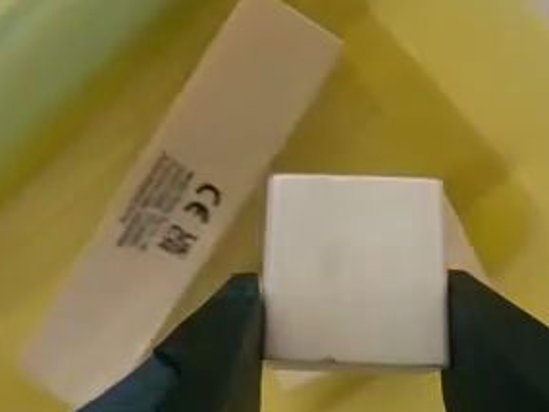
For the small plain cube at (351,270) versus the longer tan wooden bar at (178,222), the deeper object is the longer tan wooden bar.
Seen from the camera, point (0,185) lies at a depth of 17.9 cm.
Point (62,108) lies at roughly 17.0 cm from the camera.
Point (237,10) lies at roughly 15.6 cm from the camera.
